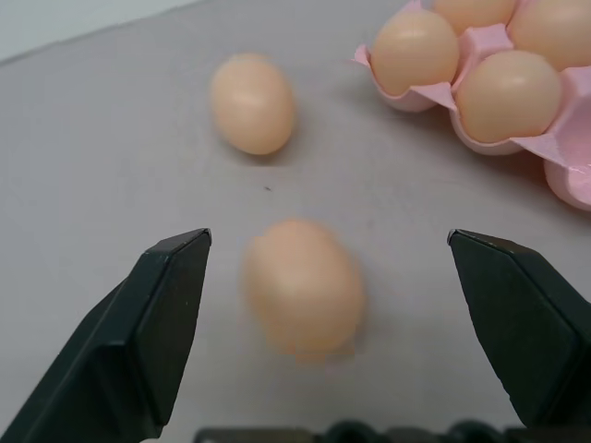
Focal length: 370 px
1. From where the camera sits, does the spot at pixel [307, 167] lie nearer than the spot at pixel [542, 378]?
No
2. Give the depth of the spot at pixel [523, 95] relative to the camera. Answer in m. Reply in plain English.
The spot at pixel [523, 95] sits about 0.140 m away.
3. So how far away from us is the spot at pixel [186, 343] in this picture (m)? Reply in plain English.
The spot at pixel [186, 343] sits about 0.080 m away.
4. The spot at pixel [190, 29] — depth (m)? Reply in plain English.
I'd estimate 0.243 m.
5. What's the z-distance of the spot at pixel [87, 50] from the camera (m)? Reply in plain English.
I'd say 0.236 m.
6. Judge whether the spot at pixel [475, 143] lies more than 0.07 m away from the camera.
Yes
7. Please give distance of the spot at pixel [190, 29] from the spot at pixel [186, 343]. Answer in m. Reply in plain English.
Around 0.233 m.
